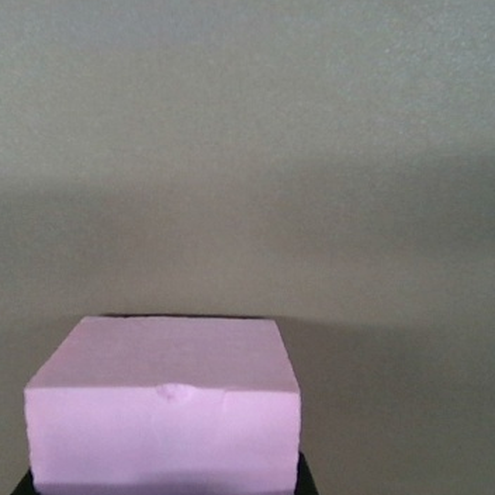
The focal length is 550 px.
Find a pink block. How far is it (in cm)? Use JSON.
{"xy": [163, 419], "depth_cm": 11.8}
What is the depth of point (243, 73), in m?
0.163
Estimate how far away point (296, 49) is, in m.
0.161
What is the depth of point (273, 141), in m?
0.168
